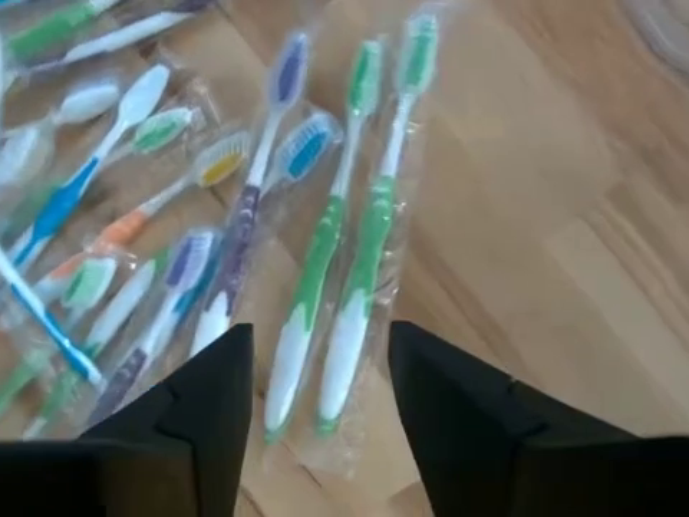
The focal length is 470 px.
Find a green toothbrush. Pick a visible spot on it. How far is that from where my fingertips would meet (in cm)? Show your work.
Where the fingertips would meet: at (330, 337), depth ≈ 10.9 cm
Green toothbrush: at (293, 351), depth ≈ 20.1 cm
Forward = object depth − fingertip depth = 20.1 − 10.9 = 9.2 cm
Right of the fingertips ≈ -0.7 cm
Down from the fingertips ≈ 2.2 cm
Total distance = √(forward² + right² + down²) = √(9.2² + (-0.7)² + 2.2²) = 9.5 cm
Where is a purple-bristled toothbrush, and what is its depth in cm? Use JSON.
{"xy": [290, 71], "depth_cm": 18.9}
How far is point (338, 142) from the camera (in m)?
0.20
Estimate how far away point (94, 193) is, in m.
0.23
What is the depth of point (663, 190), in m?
0.17
